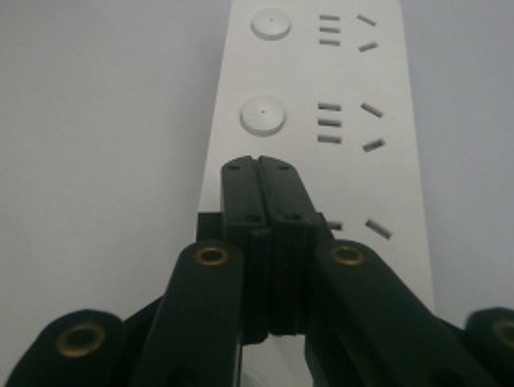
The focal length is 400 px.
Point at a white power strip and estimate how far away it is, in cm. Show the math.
Pixel: (315, 112)
Opposite edges: (215, 117), (416, 147)
Size in pixels = sqrt((416 - 215)**2 + (147 - 117)**2) = 203 px
True size ~ 6.5 cm
Distance = focal length * true size / size in pixels = 400 * 6.5 / 203 = 12.8 cm
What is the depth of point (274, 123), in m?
0.13
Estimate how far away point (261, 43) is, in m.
0.15
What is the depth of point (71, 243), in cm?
14.7
